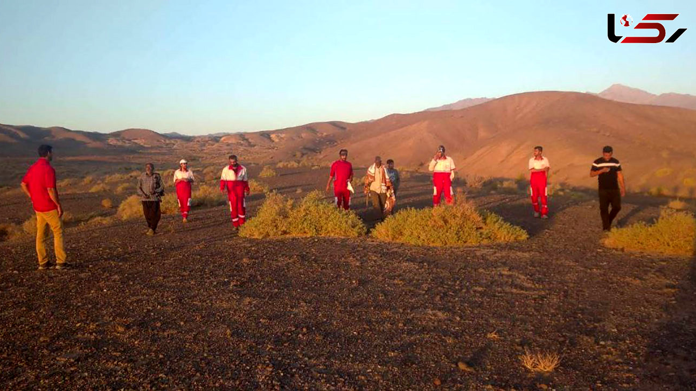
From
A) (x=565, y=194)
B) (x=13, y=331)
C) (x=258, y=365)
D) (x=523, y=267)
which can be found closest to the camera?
(x=258, y=365)

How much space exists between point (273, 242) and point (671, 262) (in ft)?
23.3

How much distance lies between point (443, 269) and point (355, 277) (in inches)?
57.1

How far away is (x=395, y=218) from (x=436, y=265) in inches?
101

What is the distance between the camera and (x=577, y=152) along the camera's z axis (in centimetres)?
3122

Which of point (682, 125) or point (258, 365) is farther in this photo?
point (682, 125)

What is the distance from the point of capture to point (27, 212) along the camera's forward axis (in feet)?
65.2

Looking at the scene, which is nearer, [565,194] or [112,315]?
[112,315]

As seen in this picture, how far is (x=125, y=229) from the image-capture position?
1296 cm

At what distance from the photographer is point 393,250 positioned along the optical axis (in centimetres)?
923

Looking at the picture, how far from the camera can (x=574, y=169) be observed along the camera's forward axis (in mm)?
27810

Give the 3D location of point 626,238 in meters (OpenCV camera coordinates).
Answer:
(5.01, 0.78, 8.99)

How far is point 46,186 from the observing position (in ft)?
26.1

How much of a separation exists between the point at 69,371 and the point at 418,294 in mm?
4054

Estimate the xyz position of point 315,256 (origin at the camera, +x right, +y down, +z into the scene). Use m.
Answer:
(-0.57, 1.09, 8.94)

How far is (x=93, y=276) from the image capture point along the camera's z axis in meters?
7.75

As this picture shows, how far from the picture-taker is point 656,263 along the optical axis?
789cm

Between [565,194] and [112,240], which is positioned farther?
[565,194]

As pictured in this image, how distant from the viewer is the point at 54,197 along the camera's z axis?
315 inches

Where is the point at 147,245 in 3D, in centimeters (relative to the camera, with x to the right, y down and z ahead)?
(-414, 104, 1032)

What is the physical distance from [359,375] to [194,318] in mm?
2391

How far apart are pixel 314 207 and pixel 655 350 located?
7.71m

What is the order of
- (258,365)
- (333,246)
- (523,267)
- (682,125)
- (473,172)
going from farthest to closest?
(682,125)
(473,172)
(333,246)
(523,267)
(258,365)
